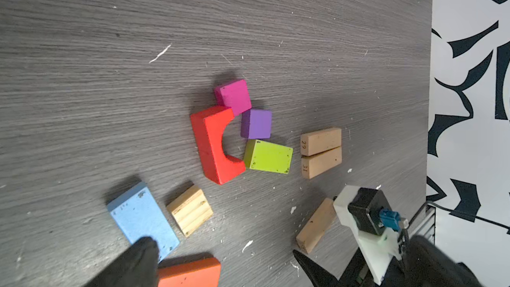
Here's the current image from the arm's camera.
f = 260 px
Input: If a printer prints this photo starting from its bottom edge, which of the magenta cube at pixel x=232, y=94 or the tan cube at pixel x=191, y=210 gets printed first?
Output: the tan cube
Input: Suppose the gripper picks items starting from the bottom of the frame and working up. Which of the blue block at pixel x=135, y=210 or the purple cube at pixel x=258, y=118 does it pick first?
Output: the blue block
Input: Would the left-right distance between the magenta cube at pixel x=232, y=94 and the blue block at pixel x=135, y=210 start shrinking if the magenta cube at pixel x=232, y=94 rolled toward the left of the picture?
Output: yes
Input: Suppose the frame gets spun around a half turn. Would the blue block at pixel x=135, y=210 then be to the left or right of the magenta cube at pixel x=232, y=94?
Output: right
